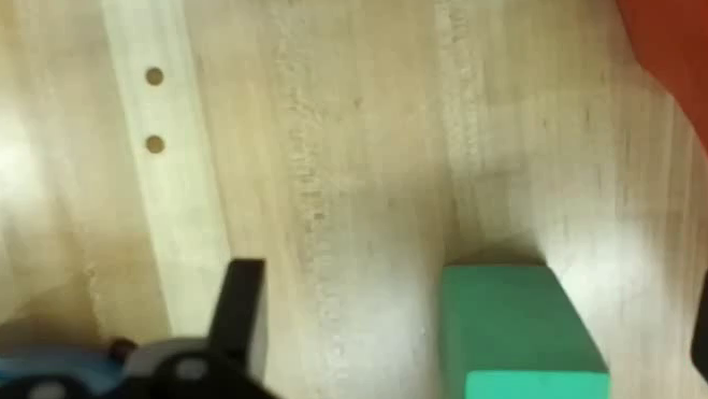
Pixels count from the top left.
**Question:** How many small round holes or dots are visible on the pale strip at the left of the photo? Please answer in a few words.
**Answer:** Two round dots.

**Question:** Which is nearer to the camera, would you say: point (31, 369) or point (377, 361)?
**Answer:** That's point (31, 369).

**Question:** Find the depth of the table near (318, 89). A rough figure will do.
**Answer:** Looks like 10 in.

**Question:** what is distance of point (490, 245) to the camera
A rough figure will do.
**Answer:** 11 in, roughly.

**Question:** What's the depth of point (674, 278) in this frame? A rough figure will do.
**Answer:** It's 11 in away.

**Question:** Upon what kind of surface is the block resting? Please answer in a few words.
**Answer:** On a wooden surface.

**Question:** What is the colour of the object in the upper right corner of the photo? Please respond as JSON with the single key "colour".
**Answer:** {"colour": "red"}

